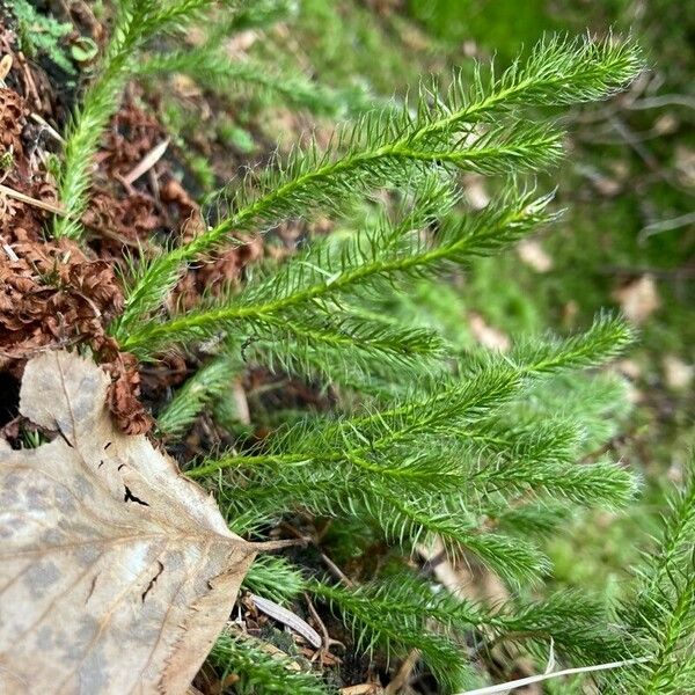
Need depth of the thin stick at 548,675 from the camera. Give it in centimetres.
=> 23.1 cm
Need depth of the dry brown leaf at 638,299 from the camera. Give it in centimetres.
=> 43.8 cm
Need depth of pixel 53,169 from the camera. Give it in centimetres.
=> 26.2 cm
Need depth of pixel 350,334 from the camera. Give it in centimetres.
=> 24.3 cm
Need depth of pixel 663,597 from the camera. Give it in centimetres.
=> 24.0 cm
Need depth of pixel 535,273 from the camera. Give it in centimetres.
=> 42.7 cm
